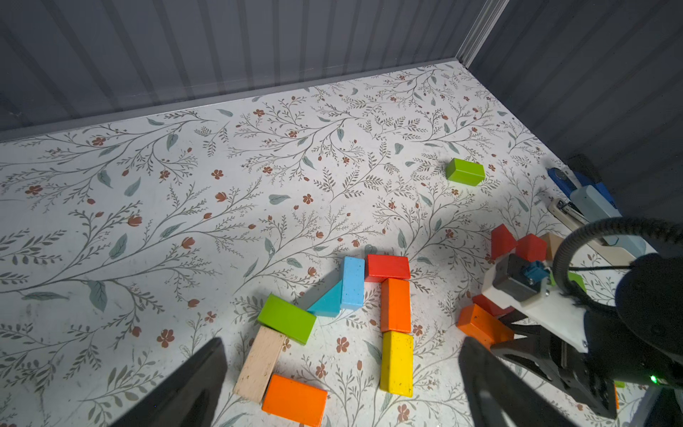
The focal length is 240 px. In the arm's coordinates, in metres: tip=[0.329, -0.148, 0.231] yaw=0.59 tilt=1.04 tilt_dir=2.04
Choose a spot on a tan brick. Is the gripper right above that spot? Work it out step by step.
Tan brick: at (260, 364)
Going straight down, the gripper lands at: (306, 365)
Offset right in the image ≈ -0.047 m
Offset up in the image ≈ 0.000 m
Image right, in the arm's axes = (cos(yaw), sin(yaw)) = (cos(0.59), sin(0.59)) = (0.831, 0.556)
Image up, in the arm's axes = (-sin(yaw), cos(yaw)) = (-0.556, 0.831)
Move = offset right × image right + offset up × image up = -0.047 × (0.831, 0.556) + 0.000 × (-0.556, 0.831) = (-0.039, -0.026) m
Target = tip + move = (0.329, -0.148) + (-0.039, -0.026) = (0.290, -0.174) m
Distance to move = √((-0.039)² + (-0.026)²) = 0.047 m
Lined up (within 0.02 m)? 0.047 ≥ 0.02, so no
